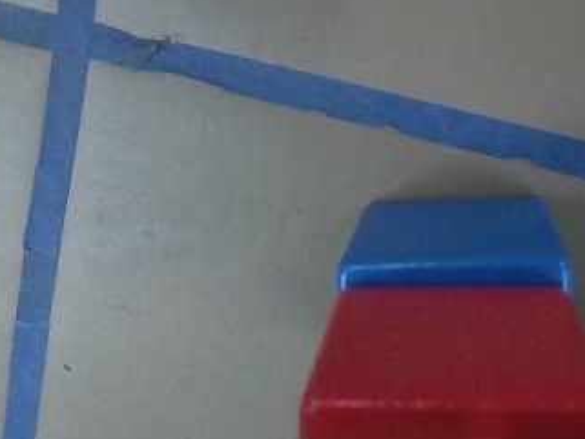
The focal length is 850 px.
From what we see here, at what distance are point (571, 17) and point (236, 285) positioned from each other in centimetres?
11.4

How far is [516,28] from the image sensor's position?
20.5 centimetres

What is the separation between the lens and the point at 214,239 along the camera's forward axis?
23.7 centimetres

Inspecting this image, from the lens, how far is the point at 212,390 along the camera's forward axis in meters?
0.250

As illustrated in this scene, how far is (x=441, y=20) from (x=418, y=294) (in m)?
0.075

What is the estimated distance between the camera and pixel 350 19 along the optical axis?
0.697 feet

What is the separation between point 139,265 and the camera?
24.3 cm

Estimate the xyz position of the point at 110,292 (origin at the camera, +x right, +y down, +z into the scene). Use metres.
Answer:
(-0.051, 0.020, 0.247)

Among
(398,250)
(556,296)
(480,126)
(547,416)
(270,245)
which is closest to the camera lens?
(547,416)

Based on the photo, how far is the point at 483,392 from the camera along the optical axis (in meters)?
0.134

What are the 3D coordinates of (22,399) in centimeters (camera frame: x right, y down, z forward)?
(-7.9, 5.3, 26.3)

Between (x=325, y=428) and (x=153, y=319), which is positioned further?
(x=153, y=319)

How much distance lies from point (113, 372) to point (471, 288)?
124 millimetres

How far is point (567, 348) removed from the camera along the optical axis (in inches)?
5.72

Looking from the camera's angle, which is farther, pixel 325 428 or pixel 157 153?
pixel 157 153

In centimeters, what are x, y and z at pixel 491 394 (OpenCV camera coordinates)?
(3.1, 2.8, 13.3)

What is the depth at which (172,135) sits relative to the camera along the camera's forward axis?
0.231 metres

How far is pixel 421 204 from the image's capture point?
21.8cm

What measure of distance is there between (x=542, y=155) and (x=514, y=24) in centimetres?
3.4

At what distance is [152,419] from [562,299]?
139mm

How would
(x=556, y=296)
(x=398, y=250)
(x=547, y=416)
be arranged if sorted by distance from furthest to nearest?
(x=398, y=250) > (x=556, y=296) > (x=547, y=416)
